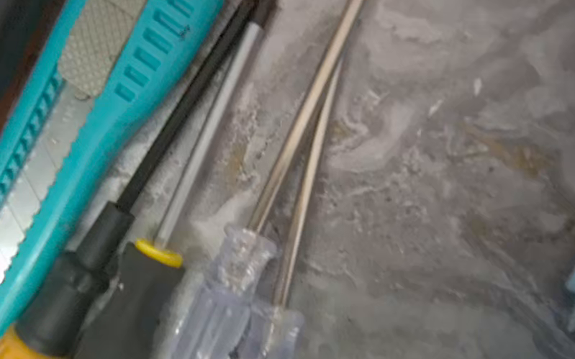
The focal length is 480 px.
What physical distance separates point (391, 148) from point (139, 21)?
0.075 m

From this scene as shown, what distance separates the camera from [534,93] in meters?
0.139

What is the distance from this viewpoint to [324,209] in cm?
13.9

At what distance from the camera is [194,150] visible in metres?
0.134

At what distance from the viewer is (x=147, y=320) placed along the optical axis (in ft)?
0.410

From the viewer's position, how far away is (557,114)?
13.9 centimetres

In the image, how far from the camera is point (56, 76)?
13.0cm

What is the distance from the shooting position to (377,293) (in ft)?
0.451

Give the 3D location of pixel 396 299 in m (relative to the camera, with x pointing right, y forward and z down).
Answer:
(0.030, 0.137, 0.033)

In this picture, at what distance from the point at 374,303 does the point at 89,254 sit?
0.081 meters

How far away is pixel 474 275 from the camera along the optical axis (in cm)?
13.8

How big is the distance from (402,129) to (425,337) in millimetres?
56

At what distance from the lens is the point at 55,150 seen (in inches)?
5.28

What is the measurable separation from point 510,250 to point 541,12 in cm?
6.0

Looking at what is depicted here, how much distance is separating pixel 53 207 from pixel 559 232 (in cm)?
14.0

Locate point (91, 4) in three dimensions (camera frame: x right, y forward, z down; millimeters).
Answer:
(-51, 127, -41)

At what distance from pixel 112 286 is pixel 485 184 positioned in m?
0.109

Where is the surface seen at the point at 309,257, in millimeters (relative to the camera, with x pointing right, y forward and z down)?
(6, 139, 22)
